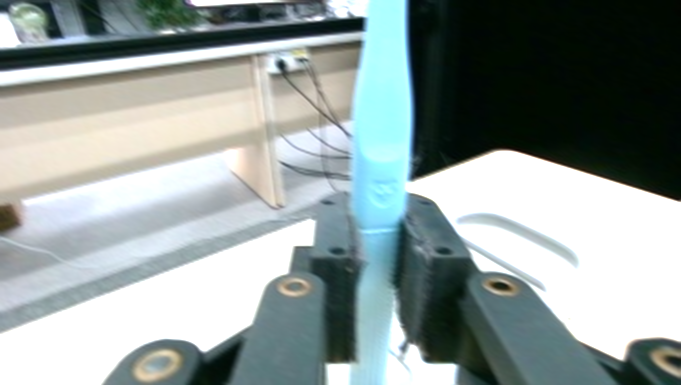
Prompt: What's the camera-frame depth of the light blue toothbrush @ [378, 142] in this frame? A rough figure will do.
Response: 8 cm.

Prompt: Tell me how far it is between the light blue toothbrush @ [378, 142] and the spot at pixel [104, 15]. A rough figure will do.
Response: 256 cm.

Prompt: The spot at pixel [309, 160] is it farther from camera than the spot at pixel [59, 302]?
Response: Yes.

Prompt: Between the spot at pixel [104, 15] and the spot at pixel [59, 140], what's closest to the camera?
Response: The spot at pixel [59, 140].

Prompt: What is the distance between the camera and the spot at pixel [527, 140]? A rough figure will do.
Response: 117 cm.

